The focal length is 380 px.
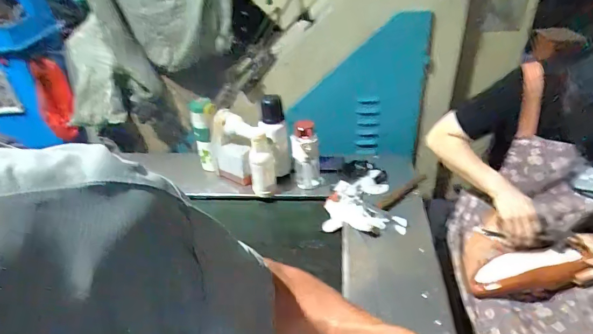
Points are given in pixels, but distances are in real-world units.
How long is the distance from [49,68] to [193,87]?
3.969ft

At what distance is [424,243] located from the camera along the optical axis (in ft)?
3.123

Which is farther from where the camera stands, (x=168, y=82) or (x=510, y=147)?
(x=168, y=82)

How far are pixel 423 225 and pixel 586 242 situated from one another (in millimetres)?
355

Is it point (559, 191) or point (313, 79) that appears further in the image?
point (313, 79)

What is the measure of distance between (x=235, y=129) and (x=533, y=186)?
779 millimetres

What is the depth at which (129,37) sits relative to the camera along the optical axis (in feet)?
4.415

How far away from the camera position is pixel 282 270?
43.1 cm

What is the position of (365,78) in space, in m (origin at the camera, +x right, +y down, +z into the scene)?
(0.232, -0.298, 1.300)

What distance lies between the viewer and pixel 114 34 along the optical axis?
4.314 feet

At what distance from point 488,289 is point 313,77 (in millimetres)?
854

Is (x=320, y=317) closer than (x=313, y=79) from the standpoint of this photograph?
Yes

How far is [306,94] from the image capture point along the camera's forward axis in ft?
4.638

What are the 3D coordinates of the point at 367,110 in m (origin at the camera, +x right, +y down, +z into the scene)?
(0.240, -0.191, 1.297)

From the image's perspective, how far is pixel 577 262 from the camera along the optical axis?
2.754 feet

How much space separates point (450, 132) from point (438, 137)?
0.099ft

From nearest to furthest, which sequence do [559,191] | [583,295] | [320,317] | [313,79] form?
[320,317], [583,295], [559,191], [313,79]

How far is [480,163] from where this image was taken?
39.39 inches

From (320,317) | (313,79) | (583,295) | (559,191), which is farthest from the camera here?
(313,79)

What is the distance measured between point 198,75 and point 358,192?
71.9cm

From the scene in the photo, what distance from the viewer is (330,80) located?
1.315 metres

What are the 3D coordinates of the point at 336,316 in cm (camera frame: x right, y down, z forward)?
(4.2, 15.5, 40.0)

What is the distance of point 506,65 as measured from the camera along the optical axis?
4.528ft
